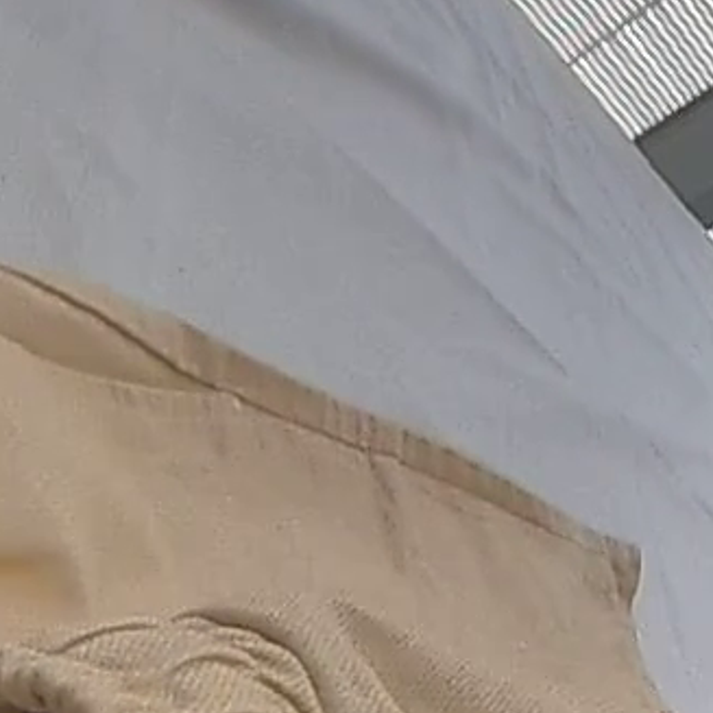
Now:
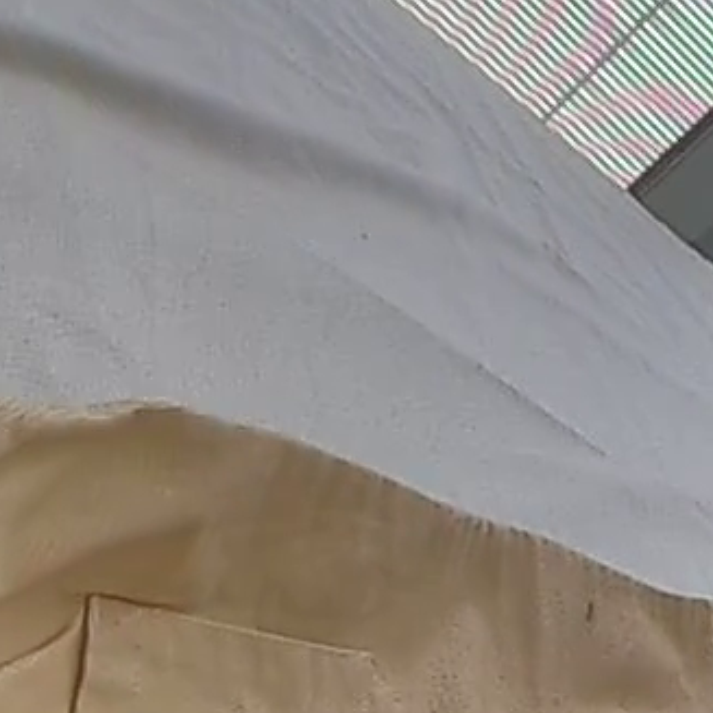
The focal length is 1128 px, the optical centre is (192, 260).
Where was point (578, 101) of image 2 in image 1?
[600, 52]
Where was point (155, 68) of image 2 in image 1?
out of view
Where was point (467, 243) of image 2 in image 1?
[468, 153]
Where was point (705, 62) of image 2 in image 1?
out of view
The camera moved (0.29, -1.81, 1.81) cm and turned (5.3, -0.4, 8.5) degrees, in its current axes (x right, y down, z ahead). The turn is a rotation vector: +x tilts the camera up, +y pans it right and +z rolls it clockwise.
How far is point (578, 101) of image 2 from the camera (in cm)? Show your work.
In image 1: (600, 52)
Lens distortion: too large to triangulate
Depth by eye ≈ 142.8 cm
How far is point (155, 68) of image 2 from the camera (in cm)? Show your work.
In image 1: out of view, so can't triangulate
Depth by eye ≈ 53.7 cm
